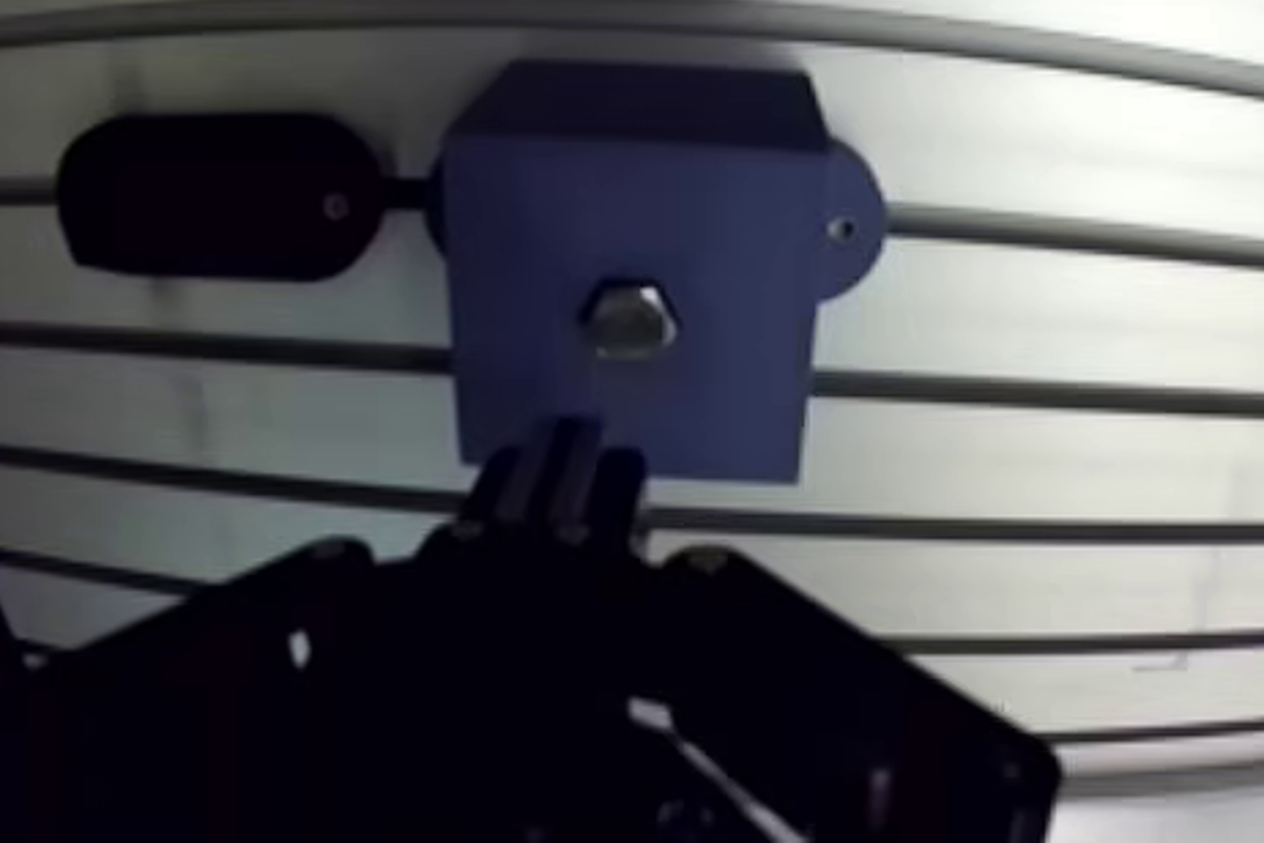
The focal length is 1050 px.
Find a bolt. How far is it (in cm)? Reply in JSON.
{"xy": [627, 324], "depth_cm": 20.5}
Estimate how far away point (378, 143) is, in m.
0.26
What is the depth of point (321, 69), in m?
0.25
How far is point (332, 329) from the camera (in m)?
0.28
